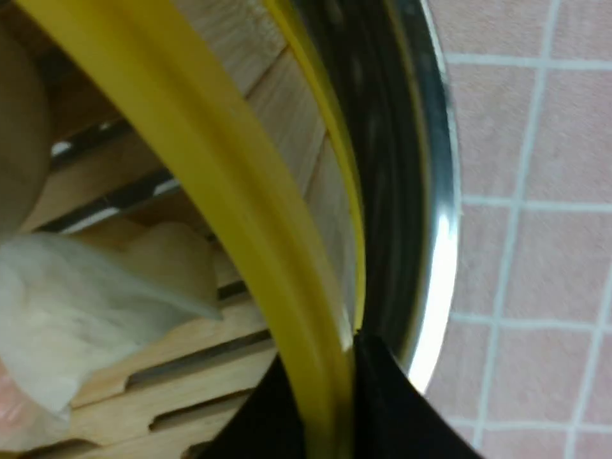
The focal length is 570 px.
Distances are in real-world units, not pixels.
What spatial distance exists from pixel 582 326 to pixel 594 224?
0.107ft

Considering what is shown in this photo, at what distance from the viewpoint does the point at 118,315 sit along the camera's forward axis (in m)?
0.112

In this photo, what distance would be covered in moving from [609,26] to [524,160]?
0.039 metres

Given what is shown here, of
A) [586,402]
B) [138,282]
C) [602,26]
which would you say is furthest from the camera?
[586,402]

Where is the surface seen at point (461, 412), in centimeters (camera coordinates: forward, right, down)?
(18.4, 5.0, 5.9)

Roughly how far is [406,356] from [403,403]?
0.172 feet

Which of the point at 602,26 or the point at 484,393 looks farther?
the point at 484,393

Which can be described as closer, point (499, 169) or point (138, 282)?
point (138, 282)

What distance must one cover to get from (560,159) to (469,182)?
0.025 m

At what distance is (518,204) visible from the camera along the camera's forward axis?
0.530ft

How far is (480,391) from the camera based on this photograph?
181 mm

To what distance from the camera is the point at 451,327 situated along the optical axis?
0.576 ft

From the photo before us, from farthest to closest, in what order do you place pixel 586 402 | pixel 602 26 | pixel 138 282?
pixel 586 402
pixel 602 26
pixel 138 282

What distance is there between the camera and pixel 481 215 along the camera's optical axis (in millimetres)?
163

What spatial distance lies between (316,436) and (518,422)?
0.125 m

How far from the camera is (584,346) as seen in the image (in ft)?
0.571

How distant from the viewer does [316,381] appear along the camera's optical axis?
0.257 ft

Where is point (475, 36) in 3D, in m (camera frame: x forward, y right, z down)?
(0.149, 0.044, -0.050)

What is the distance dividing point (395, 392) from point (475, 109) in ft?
0.307

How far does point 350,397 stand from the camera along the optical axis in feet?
0.281

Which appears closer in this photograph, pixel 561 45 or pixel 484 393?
pixel 561 45

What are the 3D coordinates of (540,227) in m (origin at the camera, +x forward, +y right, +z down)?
(0.163, 0.067, 0.000)

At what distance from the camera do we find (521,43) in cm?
14.9
